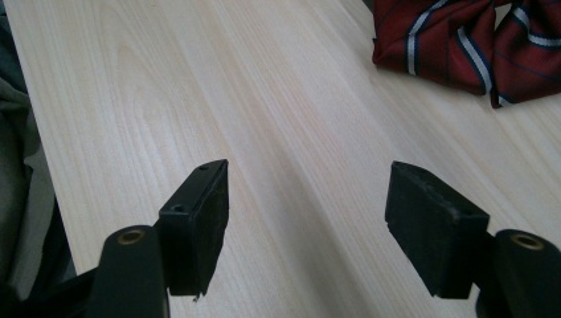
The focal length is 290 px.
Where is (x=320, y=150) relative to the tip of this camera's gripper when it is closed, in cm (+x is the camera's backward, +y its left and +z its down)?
(-5.5, -1.5, -1.1)

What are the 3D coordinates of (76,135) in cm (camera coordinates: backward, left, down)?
(-18.2, 13.0, -1.5)

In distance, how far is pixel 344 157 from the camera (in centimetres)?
16.5

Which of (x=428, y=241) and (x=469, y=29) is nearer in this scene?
(x=428, y=241)

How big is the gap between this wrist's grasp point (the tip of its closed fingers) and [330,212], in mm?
54

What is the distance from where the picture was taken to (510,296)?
0.054 m

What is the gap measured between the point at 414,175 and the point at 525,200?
0.369 feet

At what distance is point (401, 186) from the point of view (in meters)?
0.092

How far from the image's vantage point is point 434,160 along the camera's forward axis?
0.527 ft

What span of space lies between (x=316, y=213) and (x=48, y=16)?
0.789ft

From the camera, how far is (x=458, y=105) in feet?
0.552

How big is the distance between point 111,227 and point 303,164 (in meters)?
0.116

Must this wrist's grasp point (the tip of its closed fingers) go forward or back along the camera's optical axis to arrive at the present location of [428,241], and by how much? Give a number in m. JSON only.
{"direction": "back", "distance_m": 0.034}

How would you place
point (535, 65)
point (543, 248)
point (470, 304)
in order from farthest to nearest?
point (535, 65) → point (470, 304) → point (543, 248)

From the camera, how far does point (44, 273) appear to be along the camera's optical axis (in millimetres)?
243

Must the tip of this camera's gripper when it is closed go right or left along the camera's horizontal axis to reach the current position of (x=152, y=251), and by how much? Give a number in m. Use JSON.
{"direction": "left", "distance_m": 0.036}

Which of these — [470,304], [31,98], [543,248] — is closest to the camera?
[543,248]

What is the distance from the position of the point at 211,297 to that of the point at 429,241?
11.7 cm

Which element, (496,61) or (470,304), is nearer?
(470,304)

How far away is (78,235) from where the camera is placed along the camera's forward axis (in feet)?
0.540

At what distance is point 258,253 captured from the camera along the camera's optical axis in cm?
15.5

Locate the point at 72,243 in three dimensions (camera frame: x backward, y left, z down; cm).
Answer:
(-16.4, 11.9, 4.8)

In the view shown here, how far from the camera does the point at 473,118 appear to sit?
6.52 inches

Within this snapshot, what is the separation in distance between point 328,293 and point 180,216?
4.24 inches

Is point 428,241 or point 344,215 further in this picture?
point 344,215

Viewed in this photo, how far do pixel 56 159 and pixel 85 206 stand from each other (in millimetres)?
38

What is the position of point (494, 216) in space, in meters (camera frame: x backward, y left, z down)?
(-0.151, -0.113, 0.031)
